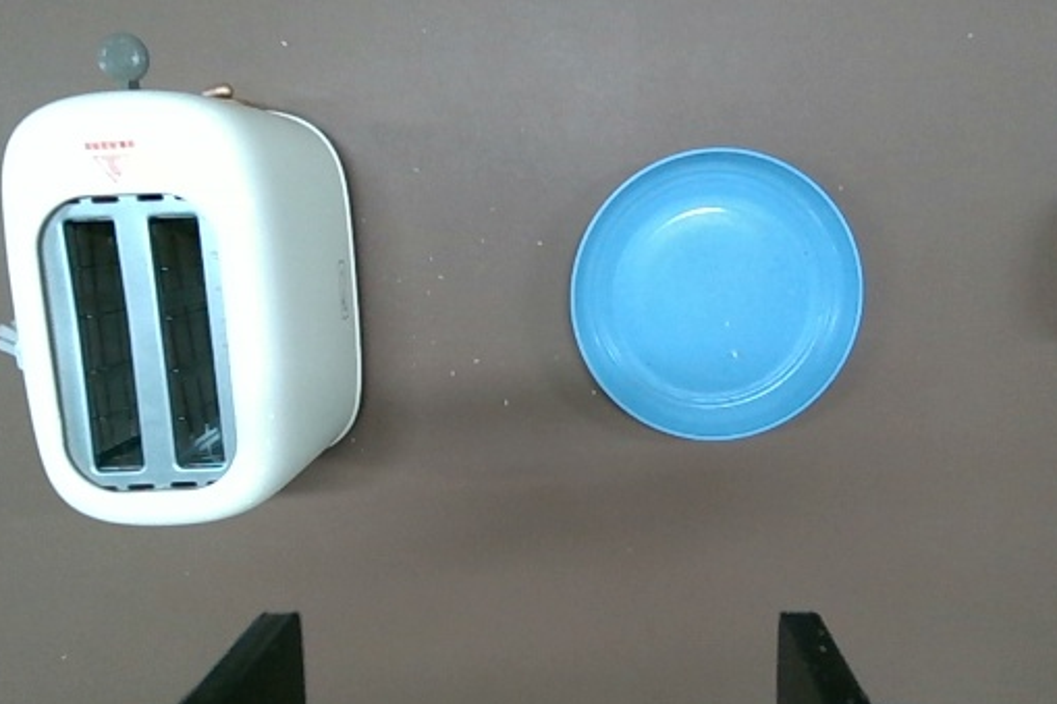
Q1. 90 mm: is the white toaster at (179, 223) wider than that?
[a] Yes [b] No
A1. a

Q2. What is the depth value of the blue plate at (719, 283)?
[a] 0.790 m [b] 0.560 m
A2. b

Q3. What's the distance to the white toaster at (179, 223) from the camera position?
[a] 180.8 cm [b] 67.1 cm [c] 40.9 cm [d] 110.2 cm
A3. c

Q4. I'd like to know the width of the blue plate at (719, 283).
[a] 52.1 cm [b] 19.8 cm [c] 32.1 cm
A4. b

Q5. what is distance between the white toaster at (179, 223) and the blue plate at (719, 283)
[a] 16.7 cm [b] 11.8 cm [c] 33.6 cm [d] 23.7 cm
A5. c

